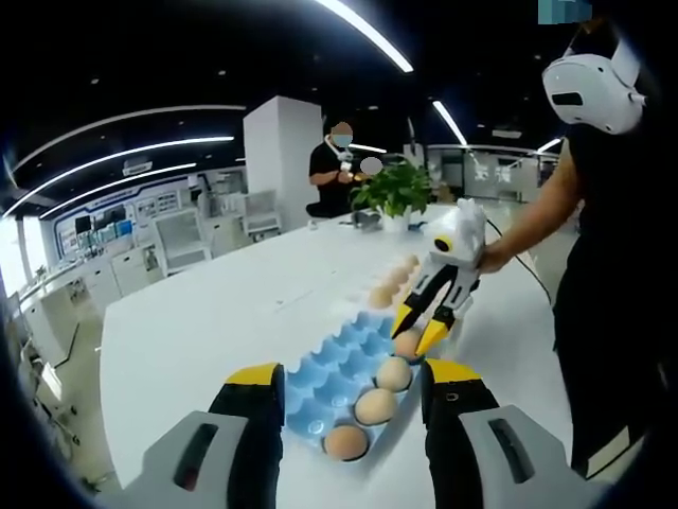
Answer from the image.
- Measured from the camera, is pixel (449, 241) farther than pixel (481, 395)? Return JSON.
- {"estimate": true}
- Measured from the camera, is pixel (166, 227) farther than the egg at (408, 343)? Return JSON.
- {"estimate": true}
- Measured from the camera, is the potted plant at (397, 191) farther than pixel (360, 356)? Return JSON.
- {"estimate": true}
